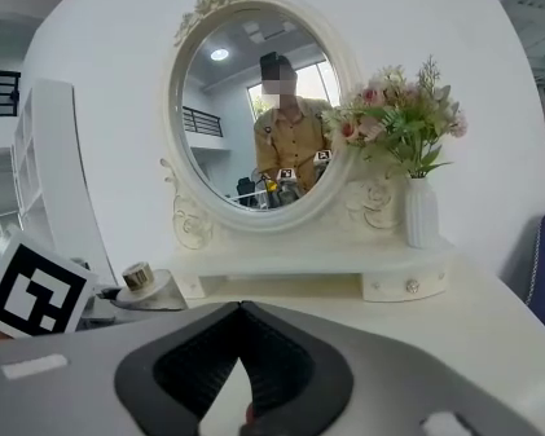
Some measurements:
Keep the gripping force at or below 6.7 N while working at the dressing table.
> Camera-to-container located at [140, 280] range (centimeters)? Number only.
16.3
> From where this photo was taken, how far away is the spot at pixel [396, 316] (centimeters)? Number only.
30.4
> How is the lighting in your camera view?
Bright and fairly even.
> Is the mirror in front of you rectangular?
No, the mirror is oval.
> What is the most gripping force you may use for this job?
You may use at most 6.7 N of gripping force.
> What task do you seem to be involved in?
A person seems to be using hand-held grippers to handle items at a white dressing table.
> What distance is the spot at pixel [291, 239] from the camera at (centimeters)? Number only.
48.6
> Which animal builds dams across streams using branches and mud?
The beaver.
